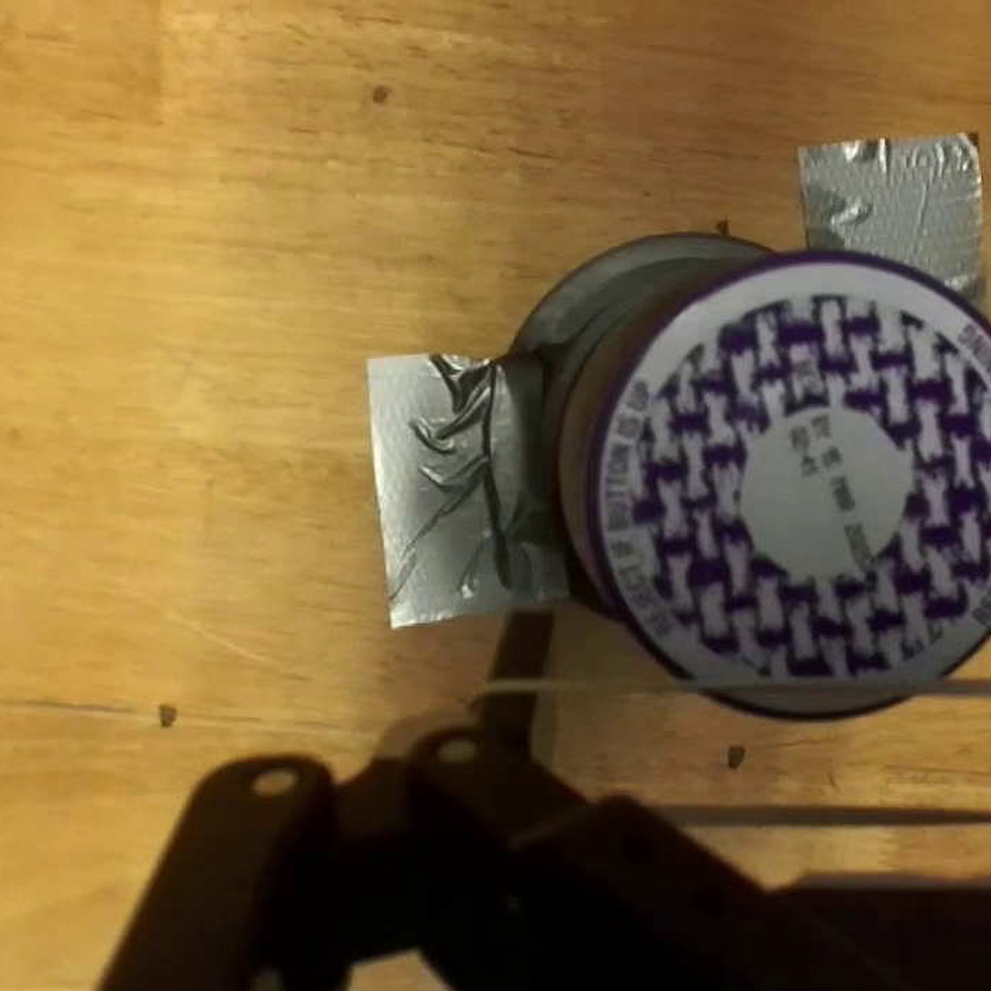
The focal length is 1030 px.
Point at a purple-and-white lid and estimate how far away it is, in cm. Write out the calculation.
Position in the image: (820, 457)
Endpoints: (817, 253), (817, 715)
Span in pixels = 715 - 253 = 462 px
True span ≈ 6.3 cm
Depth = focal length · true span / span in pixels = 1030 · 6.3 / 462 = 14.0 cm
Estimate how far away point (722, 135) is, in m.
0.267
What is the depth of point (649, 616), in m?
0.140
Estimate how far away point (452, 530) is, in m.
0.276
